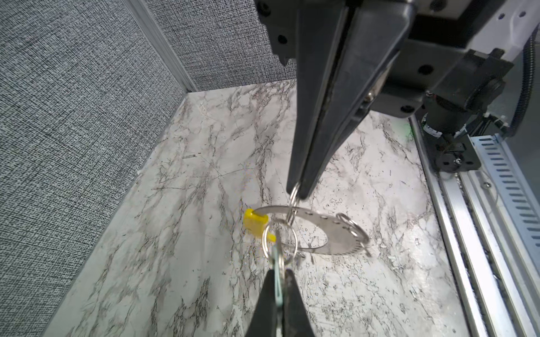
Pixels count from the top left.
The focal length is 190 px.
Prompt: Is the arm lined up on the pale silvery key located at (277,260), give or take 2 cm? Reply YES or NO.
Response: YES

